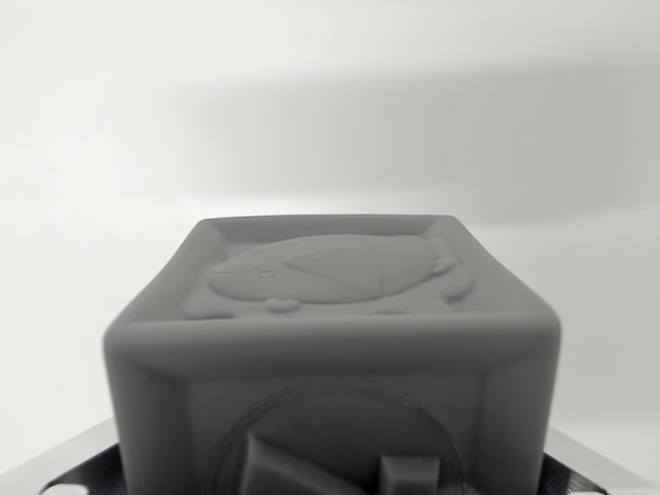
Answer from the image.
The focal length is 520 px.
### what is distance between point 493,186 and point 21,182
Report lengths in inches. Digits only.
8.4

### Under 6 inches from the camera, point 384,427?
Yes.

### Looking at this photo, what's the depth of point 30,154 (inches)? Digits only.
9.2

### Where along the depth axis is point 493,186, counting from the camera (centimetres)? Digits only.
23.6

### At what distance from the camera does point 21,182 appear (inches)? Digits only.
9.3

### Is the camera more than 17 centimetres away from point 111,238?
Yes.

